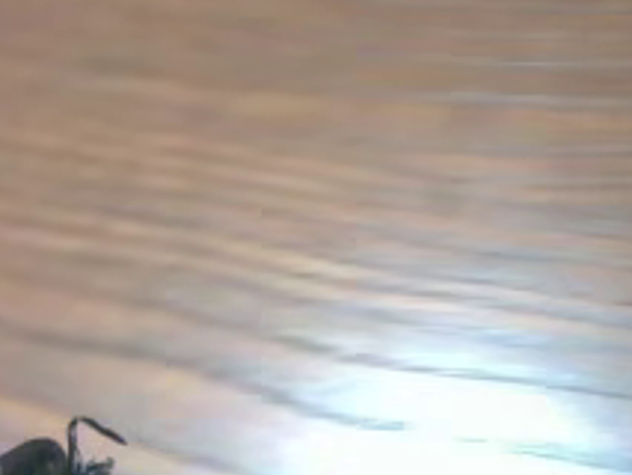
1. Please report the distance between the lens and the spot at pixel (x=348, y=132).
Maybe 9.7 inches.
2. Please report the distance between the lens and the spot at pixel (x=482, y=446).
Maybe 9.6 inches.
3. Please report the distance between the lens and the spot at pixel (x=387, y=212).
Maybe 9.6 inches.
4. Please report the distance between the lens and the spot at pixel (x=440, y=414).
Maybe 9.7 inches.
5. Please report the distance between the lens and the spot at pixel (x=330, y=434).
Maybe 10.3 inches.
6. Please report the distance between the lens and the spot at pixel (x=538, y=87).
Maybe 8.8 inches.
